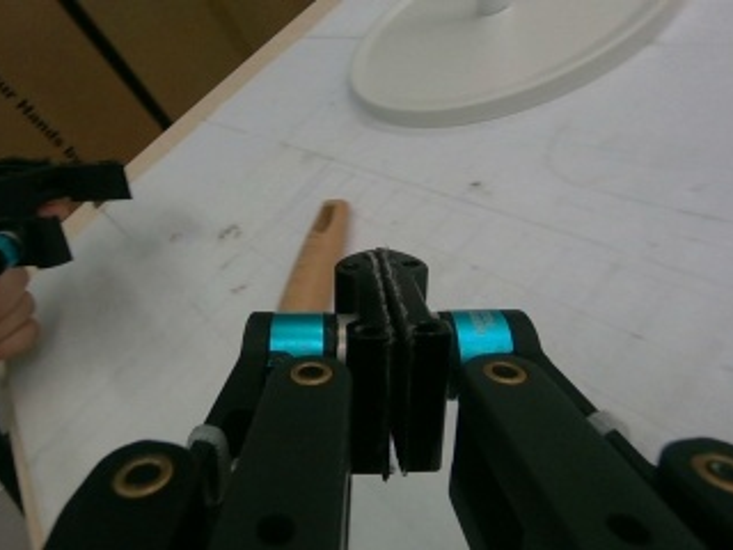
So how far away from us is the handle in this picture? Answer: 23 cm or so.
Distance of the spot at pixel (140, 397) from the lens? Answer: Roughly 25 cm.
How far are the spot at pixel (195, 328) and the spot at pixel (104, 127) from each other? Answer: Straight line: 171 cm.
